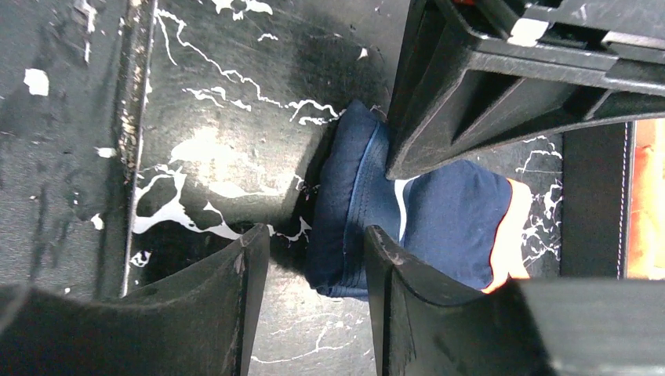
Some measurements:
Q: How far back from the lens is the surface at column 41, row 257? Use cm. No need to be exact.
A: 12
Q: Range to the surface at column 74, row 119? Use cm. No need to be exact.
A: 12
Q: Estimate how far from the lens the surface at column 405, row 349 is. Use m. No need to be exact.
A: 0.07
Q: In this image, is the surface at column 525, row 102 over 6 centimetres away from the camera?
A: yes
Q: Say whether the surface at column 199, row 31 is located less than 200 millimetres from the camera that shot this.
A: yes
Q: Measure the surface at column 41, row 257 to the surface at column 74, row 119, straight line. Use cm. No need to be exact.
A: 5
